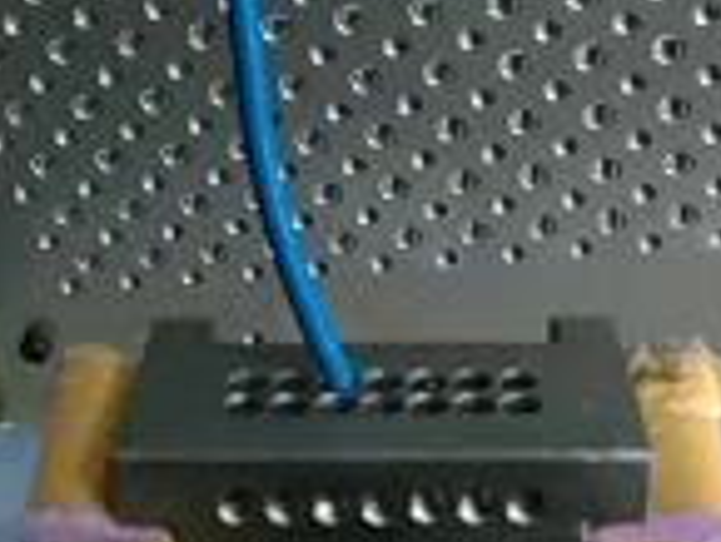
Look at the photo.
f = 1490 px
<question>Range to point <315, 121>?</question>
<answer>41.0 centimeters.</answer>
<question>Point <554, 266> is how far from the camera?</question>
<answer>44.3 centimeters.</answer>
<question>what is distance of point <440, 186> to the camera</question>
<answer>42.4 centimeters.</answer>
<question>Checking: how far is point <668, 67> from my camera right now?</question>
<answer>38.6 centimeters.</answer>
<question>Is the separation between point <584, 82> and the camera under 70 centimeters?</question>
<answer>Yes.</answer>
